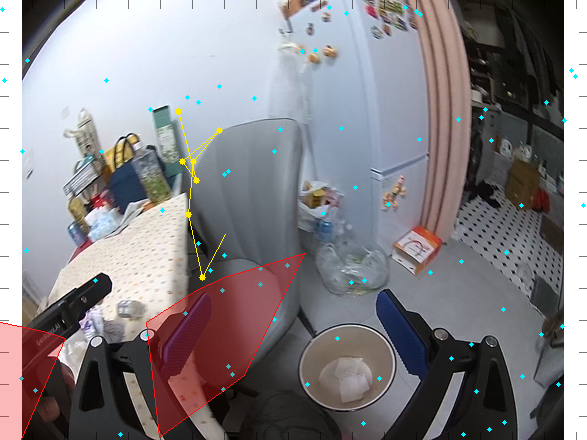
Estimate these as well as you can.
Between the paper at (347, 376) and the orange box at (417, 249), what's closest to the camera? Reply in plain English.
The paper is nearer.

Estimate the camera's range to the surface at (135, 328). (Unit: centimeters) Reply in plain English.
Approximately 22.6 centimeters.

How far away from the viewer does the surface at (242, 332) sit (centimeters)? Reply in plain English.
51.9 centimeters or so.

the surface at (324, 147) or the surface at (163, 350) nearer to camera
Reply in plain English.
The surface at (163, 350) is nearer.

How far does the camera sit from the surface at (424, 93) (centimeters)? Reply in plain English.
The surface at (424, 93) sits about 69.7 centimeters away.

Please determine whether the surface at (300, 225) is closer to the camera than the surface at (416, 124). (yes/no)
no

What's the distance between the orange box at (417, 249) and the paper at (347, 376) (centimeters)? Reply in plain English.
It comes to 79.6 centimeters.

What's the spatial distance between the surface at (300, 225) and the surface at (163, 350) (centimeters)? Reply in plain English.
That's roughly 110.3 centimeters.

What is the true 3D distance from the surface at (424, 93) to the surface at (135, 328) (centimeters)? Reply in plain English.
Looks like 130.4 centimeters.

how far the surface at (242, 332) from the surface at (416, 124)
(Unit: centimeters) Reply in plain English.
Roughly 109.7 centimeters.

